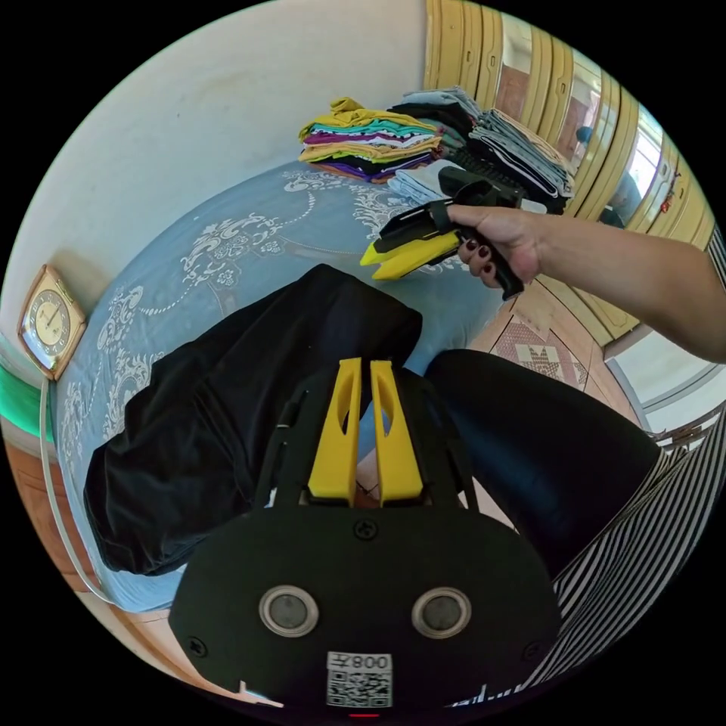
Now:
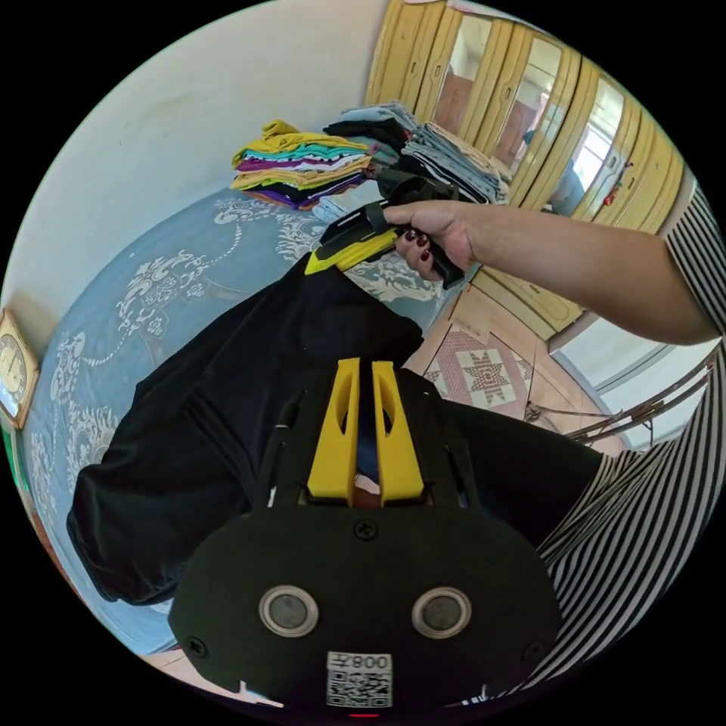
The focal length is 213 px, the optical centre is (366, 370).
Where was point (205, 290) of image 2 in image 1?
[281, 247]
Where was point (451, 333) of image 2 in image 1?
[512, 324]
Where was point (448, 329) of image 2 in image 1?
[509, 320]
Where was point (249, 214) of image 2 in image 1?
[320, 184]
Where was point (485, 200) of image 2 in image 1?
[554, 189]
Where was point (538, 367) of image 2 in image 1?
[592, 373]
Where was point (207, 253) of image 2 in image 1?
[280, 216]
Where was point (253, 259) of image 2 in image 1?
[331, 223]
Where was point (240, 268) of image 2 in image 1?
[318, 229]
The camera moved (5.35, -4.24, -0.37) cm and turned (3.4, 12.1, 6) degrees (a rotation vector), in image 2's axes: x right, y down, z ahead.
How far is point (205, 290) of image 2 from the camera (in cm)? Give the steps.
Same point in image 1: (281, 247)
Lens distortion: too large to triangulate
Depth ≈ 33.6 cm
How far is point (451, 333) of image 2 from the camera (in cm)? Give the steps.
Same point in image 1: (512, 324)
Lens distortion: too large to triangulate
Depth ≈ 110.3 cm
